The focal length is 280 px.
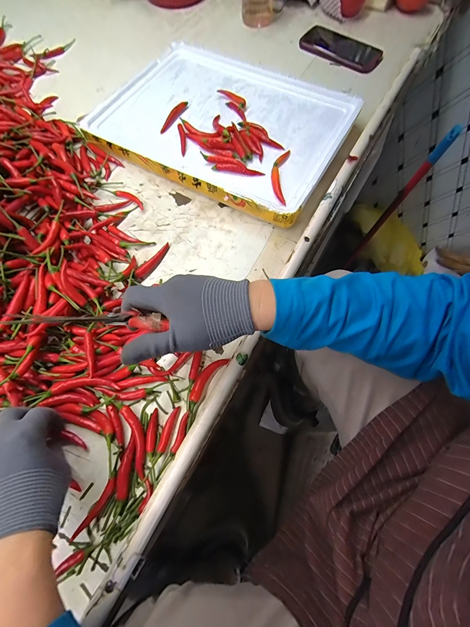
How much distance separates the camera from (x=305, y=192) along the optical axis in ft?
1.368

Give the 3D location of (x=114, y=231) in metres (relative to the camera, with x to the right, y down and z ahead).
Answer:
(-0.180, -0.122, 0.419)

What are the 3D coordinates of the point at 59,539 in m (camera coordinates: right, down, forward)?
(-0.178, 0.229, 0.285)

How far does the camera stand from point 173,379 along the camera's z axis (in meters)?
0.345

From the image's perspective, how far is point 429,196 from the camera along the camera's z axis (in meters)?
1.202

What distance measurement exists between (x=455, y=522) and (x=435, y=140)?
131.8 cm

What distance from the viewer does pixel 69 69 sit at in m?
0.590

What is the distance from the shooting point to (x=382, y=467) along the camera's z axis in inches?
14.64

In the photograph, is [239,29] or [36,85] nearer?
[36,85]

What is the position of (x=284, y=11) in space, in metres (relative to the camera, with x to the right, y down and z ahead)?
(0.120, -0.735, 0.686)

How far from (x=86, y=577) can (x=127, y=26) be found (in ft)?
3.327

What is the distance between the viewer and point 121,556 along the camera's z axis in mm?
264

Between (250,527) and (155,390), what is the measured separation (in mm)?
893

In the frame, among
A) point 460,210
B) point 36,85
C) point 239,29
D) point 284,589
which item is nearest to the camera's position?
point 284,589

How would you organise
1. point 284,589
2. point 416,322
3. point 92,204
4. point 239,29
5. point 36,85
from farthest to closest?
point 239,29
point 36,85
point 92,204
point 284,589
point 416,322

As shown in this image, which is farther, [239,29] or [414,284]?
[239,29]

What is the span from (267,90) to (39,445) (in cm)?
64.2

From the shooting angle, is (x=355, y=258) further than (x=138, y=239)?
Yes

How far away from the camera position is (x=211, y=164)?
44.4 cm

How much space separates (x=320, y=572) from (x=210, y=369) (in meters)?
0.286

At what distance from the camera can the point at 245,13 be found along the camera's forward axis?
67.7 cm

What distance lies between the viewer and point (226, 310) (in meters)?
0.243

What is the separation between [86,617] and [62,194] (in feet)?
1.623
